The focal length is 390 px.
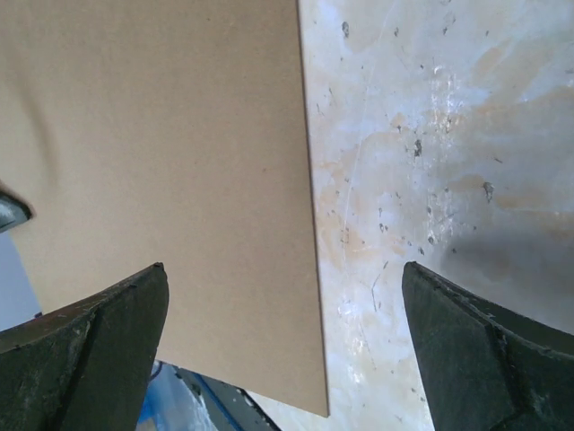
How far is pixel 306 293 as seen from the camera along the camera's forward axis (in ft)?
0.76

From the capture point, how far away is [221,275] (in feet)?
0.92

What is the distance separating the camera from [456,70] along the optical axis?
0.12m

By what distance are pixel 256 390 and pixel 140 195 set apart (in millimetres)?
187

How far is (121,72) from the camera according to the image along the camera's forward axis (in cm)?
27.2

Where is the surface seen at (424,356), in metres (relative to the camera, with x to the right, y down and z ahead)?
(0.045, 0.045, 0.124)

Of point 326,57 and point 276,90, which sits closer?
point 326,57

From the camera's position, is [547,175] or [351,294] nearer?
[547,175]

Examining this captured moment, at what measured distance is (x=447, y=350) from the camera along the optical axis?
105mm

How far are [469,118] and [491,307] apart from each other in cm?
6.1

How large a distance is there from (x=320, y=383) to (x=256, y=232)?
0.11 m

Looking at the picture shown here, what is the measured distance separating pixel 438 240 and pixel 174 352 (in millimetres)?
327

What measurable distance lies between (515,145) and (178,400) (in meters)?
0.67

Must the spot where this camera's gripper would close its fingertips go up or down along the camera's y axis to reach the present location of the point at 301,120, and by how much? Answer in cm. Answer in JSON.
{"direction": "up", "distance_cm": 6.8}

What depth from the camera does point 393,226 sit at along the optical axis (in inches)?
6.43

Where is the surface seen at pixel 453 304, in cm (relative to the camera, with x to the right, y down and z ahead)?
(4.5, 2.4, 10.2)

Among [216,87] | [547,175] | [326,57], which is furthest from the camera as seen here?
[216,87]

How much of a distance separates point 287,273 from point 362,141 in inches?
4.00

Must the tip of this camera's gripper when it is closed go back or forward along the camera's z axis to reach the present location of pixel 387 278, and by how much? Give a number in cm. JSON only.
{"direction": "forward", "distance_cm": 2.6}

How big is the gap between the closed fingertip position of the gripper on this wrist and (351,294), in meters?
0.06

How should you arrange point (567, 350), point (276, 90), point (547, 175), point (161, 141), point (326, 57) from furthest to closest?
point (161, 141)
point (276, 90)
point (326, 57)
point (547, 175)
point (567, 350)

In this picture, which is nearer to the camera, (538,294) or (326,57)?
(538,294)

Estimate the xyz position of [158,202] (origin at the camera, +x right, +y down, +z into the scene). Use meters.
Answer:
(-0.098, -0.010, 0.297)

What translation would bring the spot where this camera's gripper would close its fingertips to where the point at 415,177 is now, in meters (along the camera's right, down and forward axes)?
(0.050, -0.036, -0.002)

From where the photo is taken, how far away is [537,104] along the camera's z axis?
0.349 ft

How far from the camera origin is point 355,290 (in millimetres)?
196

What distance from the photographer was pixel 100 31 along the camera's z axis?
0.27 m
